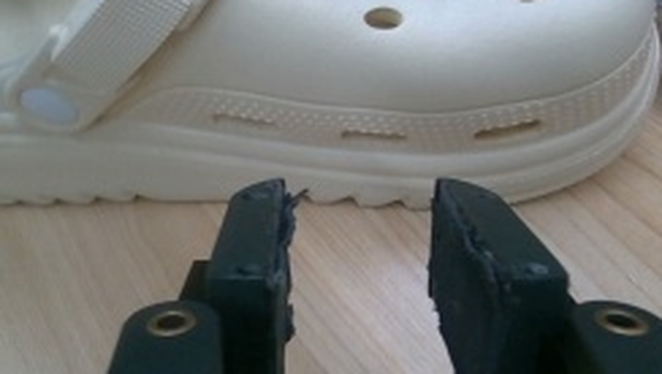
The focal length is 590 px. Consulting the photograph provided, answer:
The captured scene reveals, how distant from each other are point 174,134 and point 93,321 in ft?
0.216

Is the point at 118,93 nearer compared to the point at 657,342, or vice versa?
the point at 657,342

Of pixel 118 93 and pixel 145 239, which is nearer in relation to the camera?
pixel 118 93

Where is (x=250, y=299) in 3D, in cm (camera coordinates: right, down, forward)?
(-1.0, 1.3, 7.0)

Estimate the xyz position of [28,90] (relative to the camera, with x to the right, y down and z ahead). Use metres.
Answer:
(-0.085, -0.027, 0.164)

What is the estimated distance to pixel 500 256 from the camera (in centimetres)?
7.8

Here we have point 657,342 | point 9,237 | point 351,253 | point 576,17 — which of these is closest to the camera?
point 657,342

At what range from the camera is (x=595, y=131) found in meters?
0.168

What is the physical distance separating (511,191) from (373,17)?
69 mm

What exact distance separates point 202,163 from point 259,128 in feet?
0.084

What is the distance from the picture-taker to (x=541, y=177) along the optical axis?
0.582 ft

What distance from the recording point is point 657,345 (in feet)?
0.223

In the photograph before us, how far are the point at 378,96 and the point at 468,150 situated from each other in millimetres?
33

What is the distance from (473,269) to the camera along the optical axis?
0.270 feet

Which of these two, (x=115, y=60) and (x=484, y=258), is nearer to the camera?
(x=484, y=258)

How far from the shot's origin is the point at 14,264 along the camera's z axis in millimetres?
200

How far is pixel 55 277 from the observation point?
195mm

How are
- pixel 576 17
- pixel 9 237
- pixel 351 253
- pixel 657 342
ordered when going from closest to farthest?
pixel 657 342 → pixel 576 17 → pixel 351 253 → pixel 9 237

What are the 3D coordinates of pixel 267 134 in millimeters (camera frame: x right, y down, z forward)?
(-19, -15, 171)

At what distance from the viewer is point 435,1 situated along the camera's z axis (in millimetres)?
147

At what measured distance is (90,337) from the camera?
0.595 feet

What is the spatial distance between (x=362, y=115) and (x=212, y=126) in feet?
0.146

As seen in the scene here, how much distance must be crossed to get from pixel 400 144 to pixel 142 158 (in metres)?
0.081
